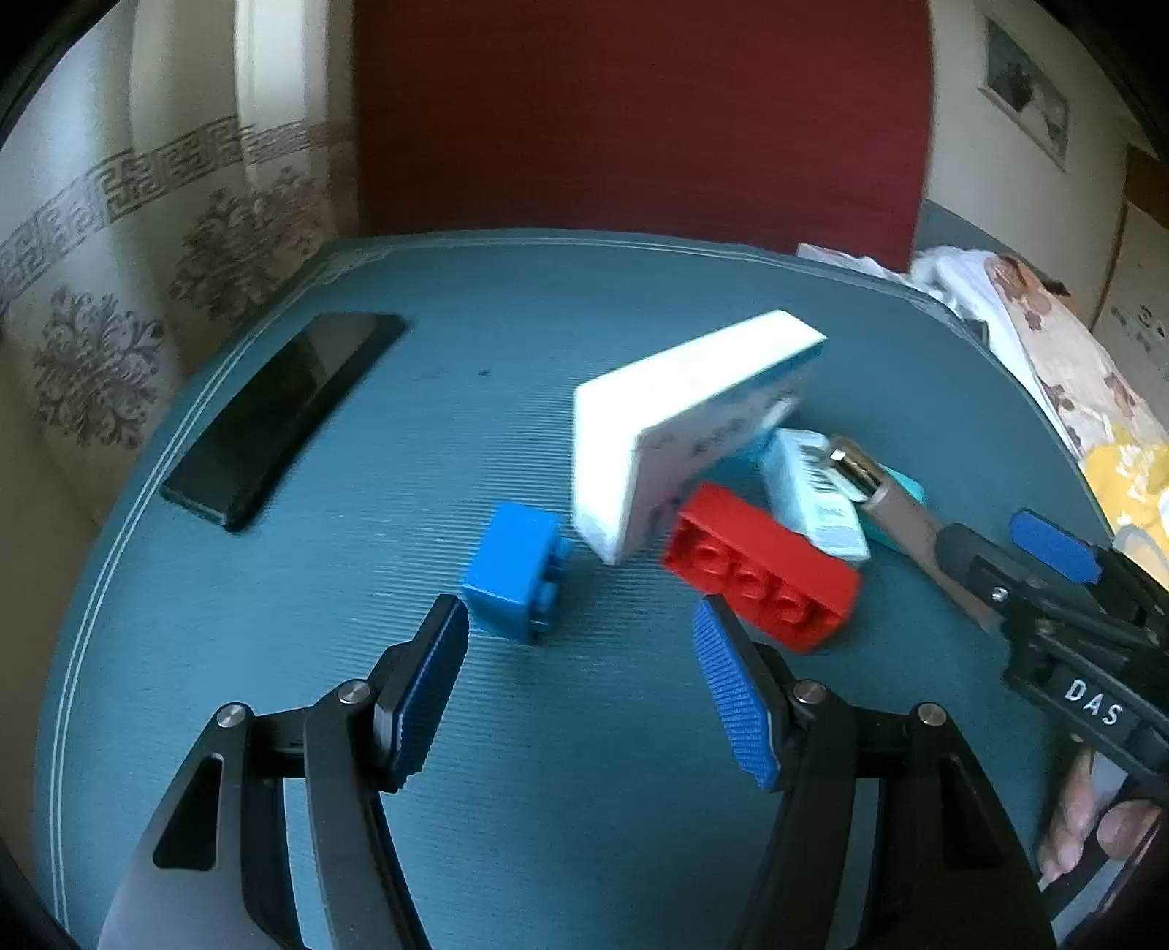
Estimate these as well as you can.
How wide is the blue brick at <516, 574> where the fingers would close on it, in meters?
0.026 meters.
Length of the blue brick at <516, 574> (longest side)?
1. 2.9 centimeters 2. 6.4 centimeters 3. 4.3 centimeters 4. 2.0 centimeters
3
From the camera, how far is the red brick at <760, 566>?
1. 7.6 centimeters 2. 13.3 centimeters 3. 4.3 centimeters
2
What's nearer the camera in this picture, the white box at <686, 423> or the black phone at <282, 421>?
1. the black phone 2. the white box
2
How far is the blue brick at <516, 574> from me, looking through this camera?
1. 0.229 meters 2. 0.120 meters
2
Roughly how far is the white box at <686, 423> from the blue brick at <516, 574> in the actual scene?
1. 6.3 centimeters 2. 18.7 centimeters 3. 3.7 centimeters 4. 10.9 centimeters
1
